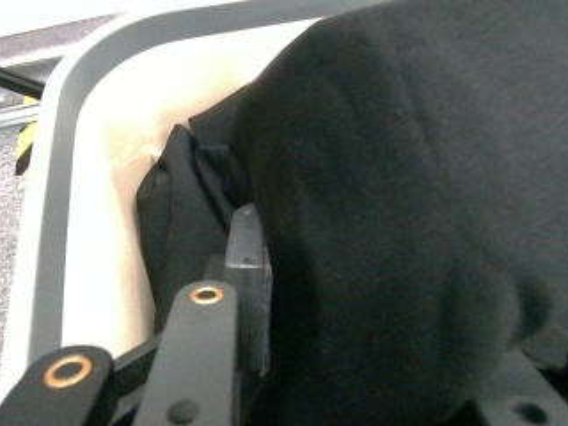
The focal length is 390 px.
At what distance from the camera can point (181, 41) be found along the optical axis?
0.418 feet

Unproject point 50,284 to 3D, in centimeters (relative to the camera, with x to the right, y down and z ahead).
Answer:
(-5.0, 1.5, 7.9)

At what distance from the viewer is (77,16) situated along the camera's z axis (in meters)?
1.231

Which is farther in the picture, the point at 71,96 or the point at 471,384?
the point at 71,96

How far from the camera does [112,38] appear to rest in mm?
116

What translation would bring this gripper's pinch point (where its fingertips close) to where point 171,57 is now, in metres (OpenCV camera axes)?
(-0.041, -0.060, 0.015)

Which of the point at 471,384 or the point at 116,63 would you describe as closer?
the point at 471,384

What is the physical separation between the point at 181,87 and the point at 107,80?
0.084 feet

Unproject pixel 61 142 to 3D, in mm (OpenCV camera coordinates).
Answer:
(-59, -19, 98)

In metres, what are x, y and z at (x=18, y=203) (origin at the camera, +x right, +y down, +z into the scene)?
(-0.724, -0.027, 1.001)

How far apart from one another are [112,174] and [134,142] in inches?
0.61

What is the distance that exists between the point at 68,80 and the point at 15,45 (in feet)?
4.940

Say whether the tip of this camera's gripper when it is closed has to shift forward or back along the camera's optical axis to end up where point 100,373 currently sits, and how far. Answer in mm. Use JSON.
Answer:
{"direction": "back", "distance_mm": 57}

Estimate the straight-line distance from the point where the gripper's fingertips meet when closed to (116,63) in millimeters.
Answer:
79

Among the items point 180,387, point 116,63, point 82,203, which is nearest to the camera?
point 180,387

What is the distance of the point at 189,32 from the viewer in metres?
0.126

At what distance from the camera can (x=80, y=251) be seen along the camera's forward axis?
0.093 meters

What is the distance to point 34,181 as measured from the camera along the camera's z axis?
87 mm

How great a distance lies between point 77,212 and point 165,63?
62mm

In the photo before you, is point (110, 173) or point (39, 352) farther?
point (110, 173)

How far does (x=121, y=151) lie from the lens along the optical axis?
5.06 inches

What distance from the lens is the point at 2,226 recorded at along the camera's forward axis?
965 millimetres

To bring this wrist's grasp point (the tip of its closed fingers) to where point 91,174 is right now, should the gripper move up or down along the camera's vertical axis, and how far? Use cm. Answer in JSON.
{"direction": "up", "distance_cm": 1.9}

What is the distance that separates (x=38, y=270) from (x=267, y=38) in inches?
3.99

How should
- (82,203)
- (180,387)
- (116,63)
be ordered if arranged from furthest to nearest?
1. (116,63)
2. (82,203)
3. (180,387)

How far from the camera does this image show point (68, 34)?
1253 millimetres
